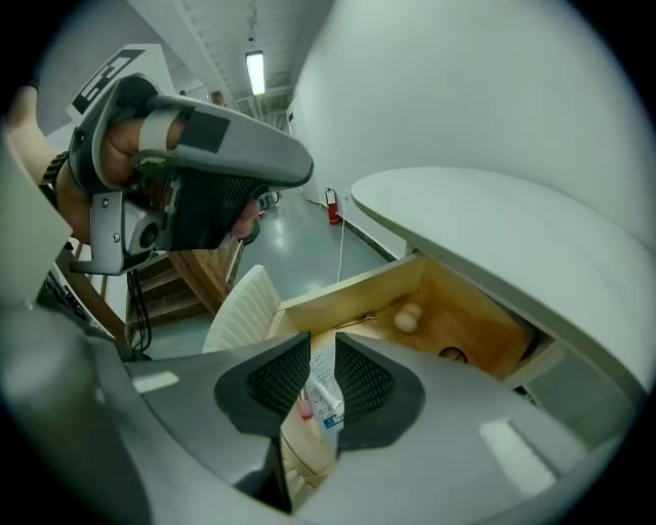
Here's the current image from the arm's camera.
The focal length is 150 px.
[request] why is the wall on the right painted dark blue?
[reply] It isn't dark blue, the wall on the right is white.
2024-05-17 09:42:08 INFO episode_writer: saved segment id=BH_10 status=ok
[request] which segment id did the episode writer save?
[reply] The episode writer saved segment BH_10.
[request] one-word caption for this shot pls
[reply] Drawer
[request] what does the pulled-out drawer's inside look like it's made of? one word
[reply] Wood
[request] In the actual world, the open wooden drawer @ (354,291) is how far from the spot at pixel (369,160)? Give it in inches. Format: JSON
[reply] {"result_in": 43.0}
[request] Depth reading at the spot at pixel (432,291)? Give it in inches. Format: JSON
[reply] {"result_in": 10.8}
